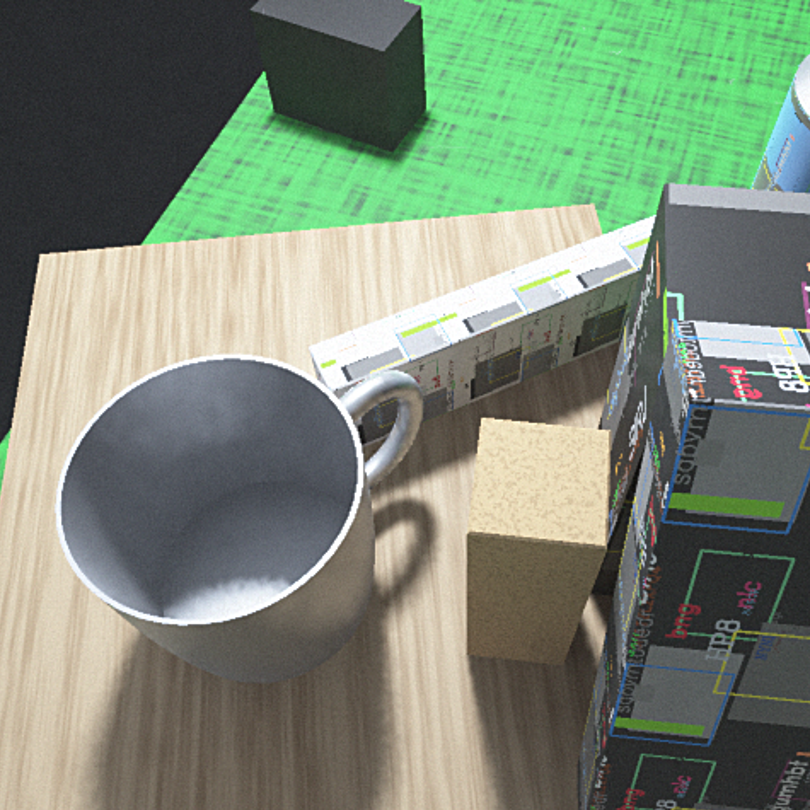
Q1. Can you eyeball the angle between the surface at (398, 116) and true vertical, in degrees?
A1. 1°

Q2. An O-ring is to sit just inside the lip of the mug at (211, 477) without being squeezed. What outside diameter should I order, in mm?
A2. 92mm

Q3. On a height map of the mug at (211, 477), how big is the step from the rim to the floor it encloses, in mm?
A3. 82mm

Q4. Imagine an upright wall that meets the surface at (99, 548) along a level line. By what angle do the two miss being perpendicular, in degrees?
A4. 89°

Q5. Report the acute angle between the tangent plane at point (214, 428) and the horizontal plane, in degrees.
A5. 88°

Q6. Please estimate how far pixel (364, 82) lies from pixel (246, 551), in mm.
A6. 255mm

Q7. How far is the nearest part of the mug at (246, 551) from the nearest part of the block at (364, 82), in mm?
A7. 195mm

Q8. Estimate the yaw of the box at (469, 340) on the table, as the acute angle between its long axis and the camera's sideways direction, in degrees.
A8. 24°

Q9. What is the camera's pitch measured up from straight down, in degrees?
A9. 33°

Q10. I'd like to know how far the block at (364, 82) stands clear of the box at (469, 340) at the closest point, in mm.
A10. 145mm

